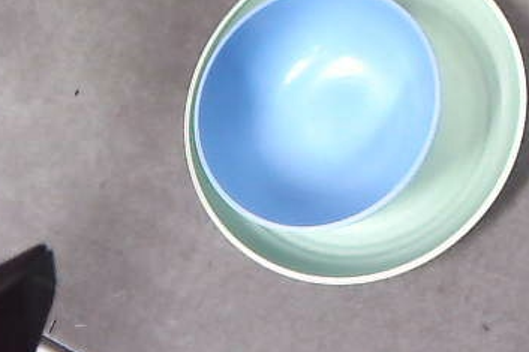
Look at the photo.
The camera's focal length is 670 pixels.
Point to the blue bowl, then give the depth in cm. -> <315, 105>, 41.3 centimeters
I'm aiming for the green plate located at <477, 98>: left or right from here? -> right
